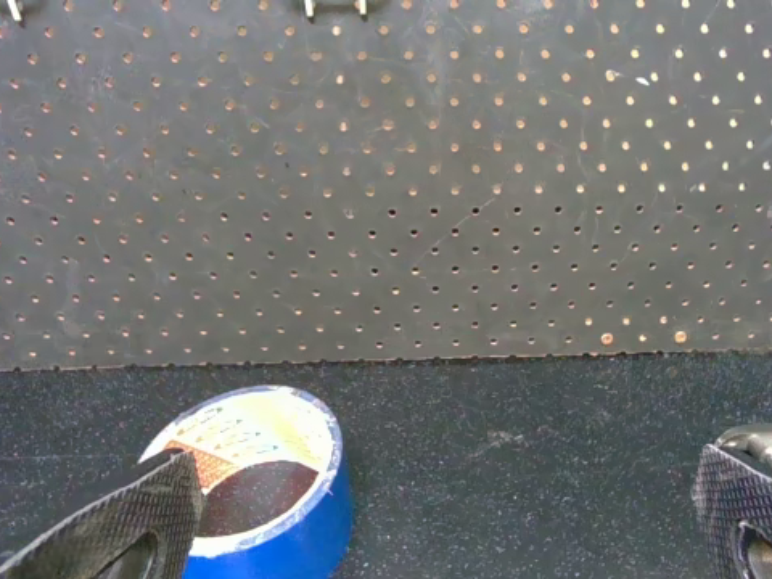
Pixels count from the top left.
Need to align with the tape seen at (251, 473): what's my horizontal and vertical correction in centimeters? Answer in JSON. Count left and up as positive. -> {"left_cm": 10.9, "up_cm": -14.6}
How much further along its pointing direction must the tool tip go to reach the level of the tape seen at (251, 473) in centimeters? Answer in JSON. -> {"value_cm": 12.9}
